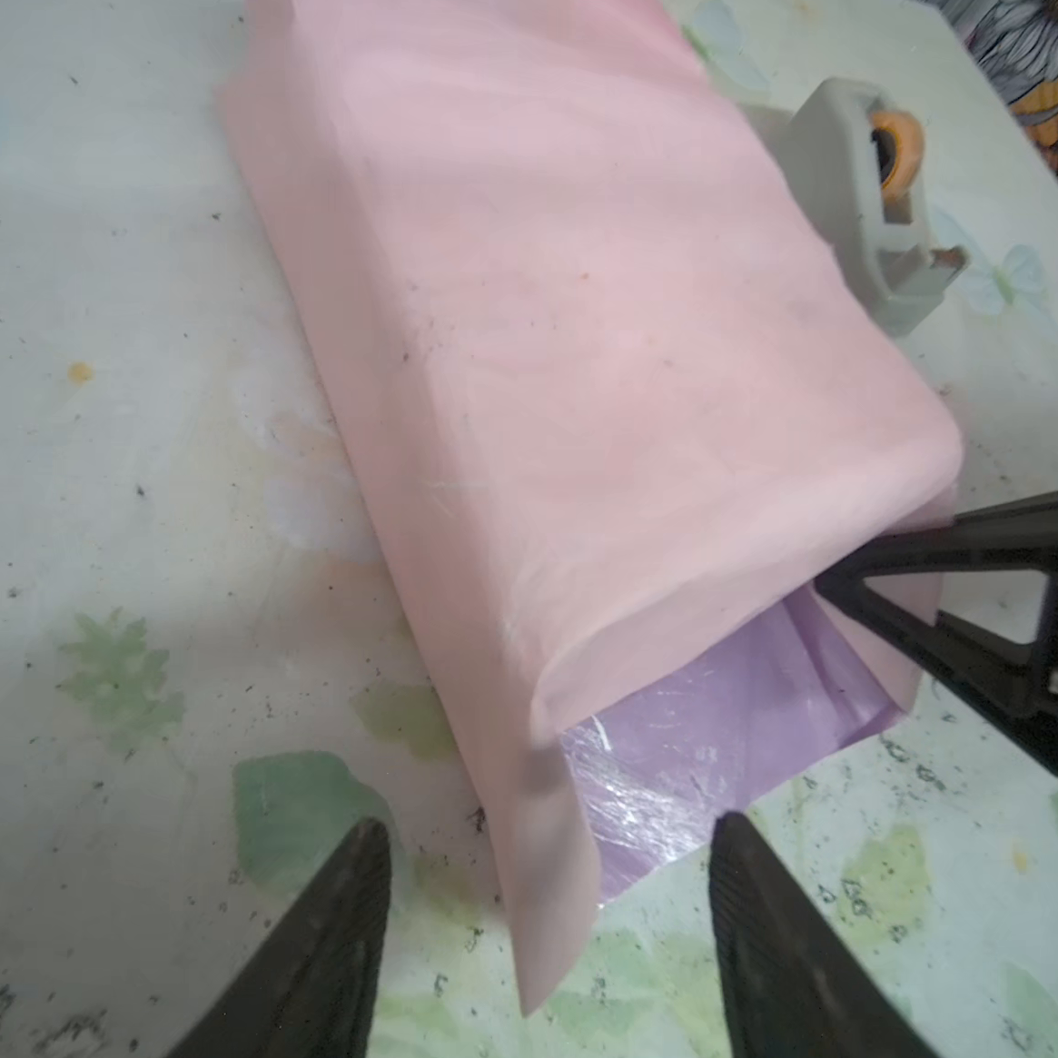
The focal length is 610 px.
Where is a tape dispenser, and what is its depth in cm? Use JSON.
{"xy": [850, 196], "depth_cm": 30.0}
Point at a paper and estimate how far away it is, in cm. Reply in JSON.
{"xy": [582, 341], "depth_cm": 14.0}
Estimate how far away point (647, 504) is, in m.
0.13
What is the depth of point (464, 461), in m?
0.12
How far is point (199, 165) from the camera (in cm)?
21.6
